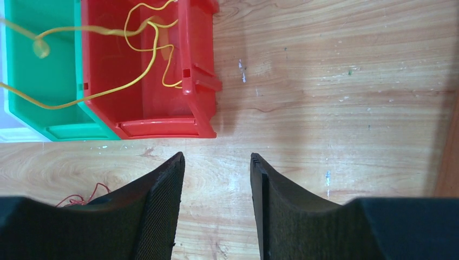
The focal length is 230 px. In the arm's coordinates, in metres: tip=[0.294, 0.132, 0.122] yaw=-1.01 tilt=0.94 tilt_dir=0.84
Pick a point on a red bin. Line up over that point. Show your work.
Red bin: pixel (150, 110)
Spot straight below the gripper: (257, 148)
Error right in the image ≈ -0.136 m
Error up in the image ≈ 0.045 m
Image right, in the arm's axes = (cos(yaw), sin(yaw)) = (cos(-1.01), sin(-1.01)) = (0.532, -0.847)
Image up, in the arm's axes = (-sin(yaw), cos(yaw)) = (0.847, 0.532)
Move = error right * image right + error up * image up = -0.136 * (0.532, -0.847) + 0.045 * (0.847, 0.532) = (-0.034, 0.139) m
New position = tip + move = (0.294, 0.132) + (-0.034, 0.139) = (0.260, 0.271) m
Distance to move = sqrt((-0.034)^2 + 0.139^2) = 0.143 m
Lined up before moving (within 0.02 m)? 0.143 >= 0.02, so no
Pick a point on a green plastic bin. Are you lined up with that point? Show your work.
Green plastic bin: pixel (46, 78)
Spot straight below the gripper: (257, 148)
Error right in the image ≈ -0.270 m
Error up in the image ≈ 0.088 m
Image right, in the arm's axes = (cos(yaw), sin(yaw)) = (cos(-1.01), sin(-1.01)) = (0.532, -0.847)
Image up, in the arm's axes = (-sin(yaw), cos(yaw)) = (0.847, 0.532)
Move = error right * image right + error up * image up = -0.270 * (0.532, -0.847) + 0.088 * (0.847, 0.532) = (-0.069, 0.276) m
New position = tip + move = (0.294, 0.132) + (-0.069, 0.276) = (0.225, 0.408) m
Distance to move = sqrt((-0.069)^2 + 0.276^2) = 0.284 m
Lined up (within 0.02 m)? 0.284 >= 0.02, so no
